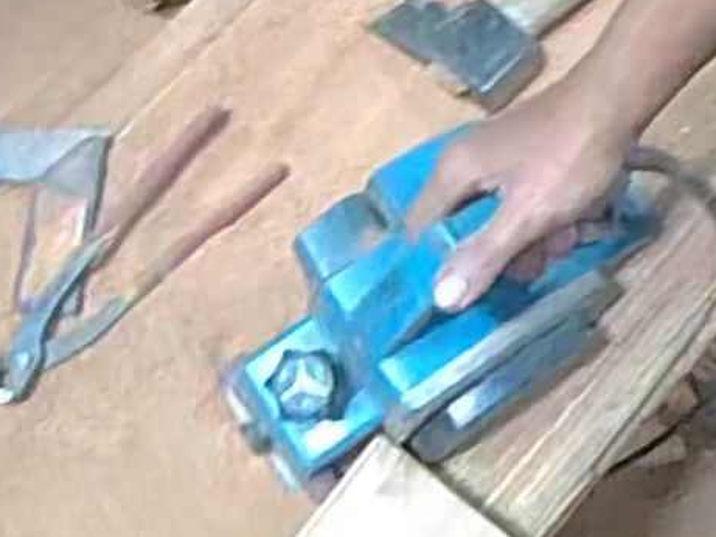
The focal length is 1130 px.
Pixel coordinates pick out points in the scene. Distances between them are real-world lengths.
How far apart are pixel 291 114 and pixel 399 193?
0.140 metres

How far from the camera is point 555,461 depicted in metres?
0.682

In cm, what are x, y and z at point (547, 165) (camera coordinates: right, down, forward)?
(9.0, -4.9, 52.8)

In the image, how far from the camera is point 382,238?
63.3 cm

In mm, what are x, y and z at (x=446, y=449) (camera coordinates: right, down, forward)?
(53, 107, 666)

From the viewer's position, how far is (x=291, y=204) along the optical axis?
736 millimetres

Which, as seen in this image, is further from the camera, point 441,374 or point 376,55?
point 376,55

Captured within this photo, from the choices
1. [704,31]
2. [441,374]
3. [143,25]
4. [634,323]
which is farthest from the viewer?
[143,25]

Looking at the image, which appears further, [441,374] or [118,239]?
[118,239]

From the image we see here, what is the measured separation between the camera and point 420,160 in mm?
654

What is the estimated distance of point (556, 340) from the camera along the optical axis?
2.112 ft

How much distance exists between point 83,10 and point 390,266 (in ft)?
1.553

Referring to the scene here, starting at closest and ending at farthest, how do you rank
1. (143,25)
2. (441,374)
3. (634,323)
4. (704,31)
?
(704,31), (441,374), (634,323), (143,25)

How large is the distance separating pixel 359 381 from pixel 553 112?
7.64 inches

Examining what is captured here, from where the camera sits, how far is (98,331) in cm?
72.4

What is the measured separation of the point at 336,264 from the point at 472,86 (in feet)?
0.546

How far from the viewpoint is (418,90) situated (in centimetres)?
75.4

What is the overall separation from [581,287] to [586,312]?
1.7 centimetres

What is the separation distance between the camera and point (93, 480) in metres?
0.703

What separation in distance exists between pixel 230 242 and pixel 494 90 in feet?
0.642

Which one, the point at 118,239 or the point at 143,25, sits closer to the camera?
the point at 118,239

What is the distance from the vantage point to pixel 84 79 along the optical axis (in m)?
0.889

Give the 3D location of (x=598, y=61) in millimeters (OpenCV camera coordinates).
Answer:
(114, -98, 523)
